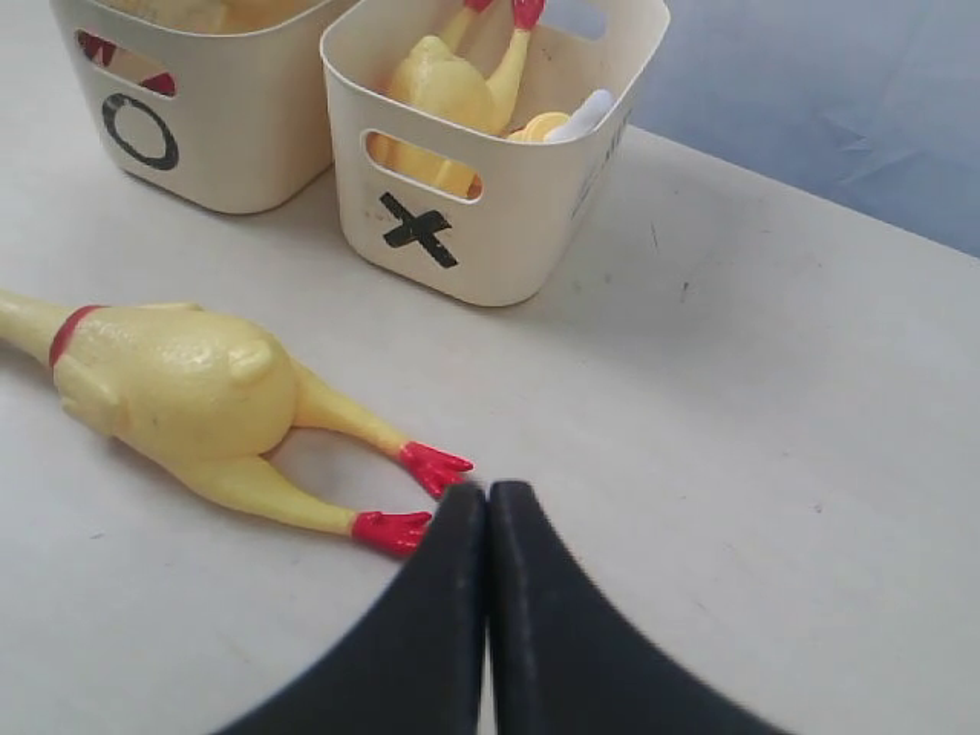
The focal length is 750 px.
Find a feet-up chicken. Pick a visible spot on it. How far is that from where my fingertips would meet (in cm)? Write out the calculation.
Where the fingertips would meet: at (484, 536), depth ~ 12.0 cm
Feet-up chicken: at (189, 383), depth ~ 37.1 cm
Forward = object depth - fingertip depth = 37.1 - 12.0 = 25.1 cm
Right of the fingertips ~ -14.5 cm
Down from the fingertips ~ -0.9 cm
Straight-line distance = sqrt(forward**2 + right**2 + down**2) = sqrt(25.1**2 + (-14.5)**2 + (-0.9)**2) = 29.0 cm
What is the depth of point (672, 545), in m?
0.420
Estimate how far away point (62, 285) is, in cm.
48.7
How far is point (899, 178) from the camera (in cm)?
74.5
